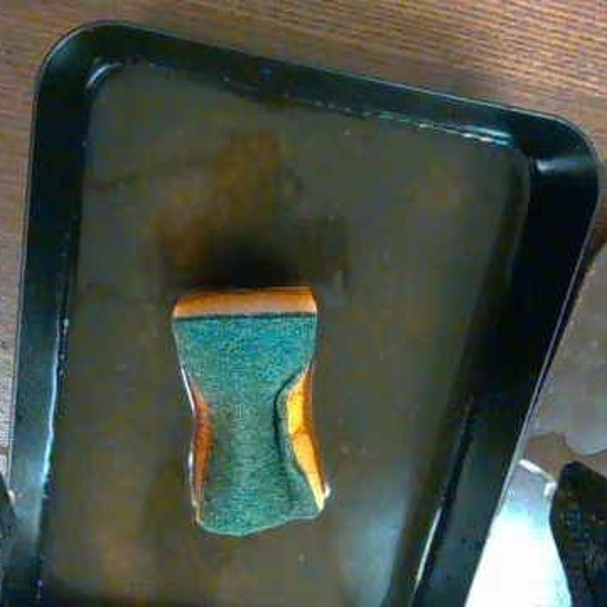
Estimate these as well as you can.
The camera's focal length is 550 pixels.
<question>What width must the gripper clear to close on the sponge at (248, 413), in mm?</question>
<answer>The physical width of the sponge at (248, 413) comes out to 46 mm.</answer>
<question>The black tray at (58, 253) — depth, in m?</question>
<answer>The black tray at (58, 253) lies at roughly 0.215 m from the camera.</answer>
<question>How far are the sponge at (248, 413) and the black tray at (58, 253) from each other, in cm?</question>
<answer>From the sponge at (248, 413) to the black tray at (58, 253) it is 9.8 cm.</answer>
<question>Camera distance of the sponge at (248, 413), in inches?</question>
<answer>The range from the camera to the sponge at (248, 413) is 8.3 in.</answer>
